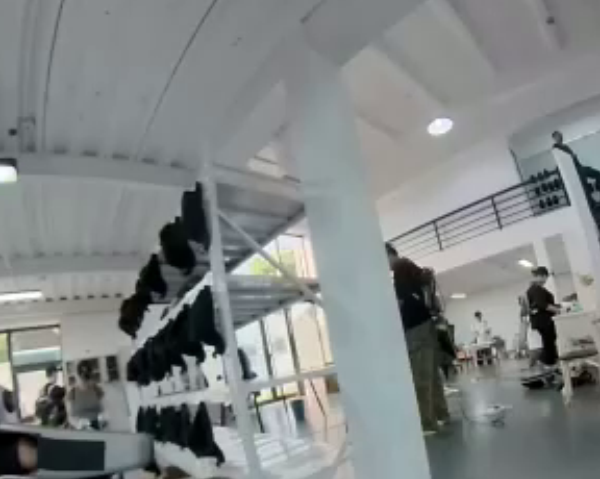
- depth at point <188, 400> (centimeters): 131.4
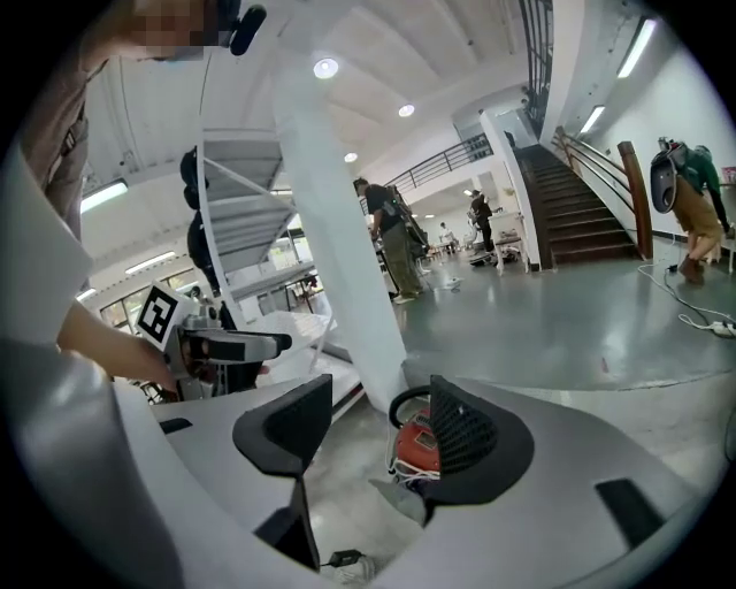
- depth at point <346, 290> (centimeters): 77.2
